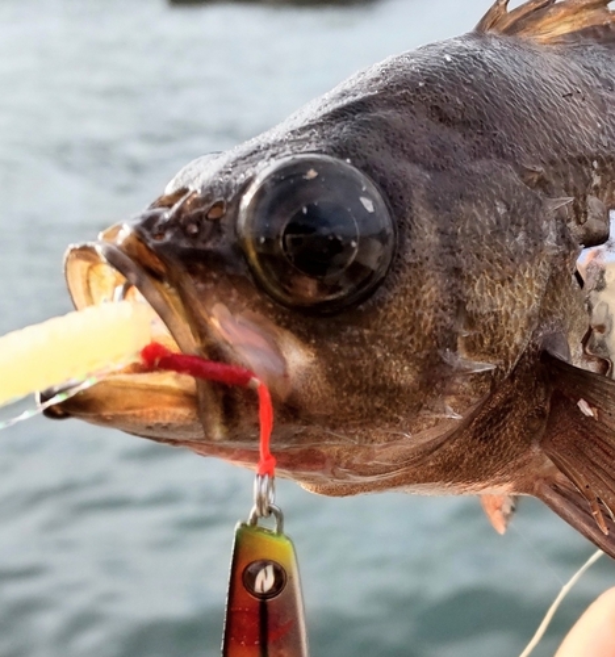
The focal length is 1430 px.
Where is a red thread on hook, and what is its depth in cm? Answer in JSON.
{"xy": [220, 376], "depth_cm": 17.9}
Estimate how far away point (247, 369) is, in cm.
18.3
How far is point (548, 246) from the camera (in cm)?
21.2
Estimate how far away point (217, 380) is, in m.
0.180
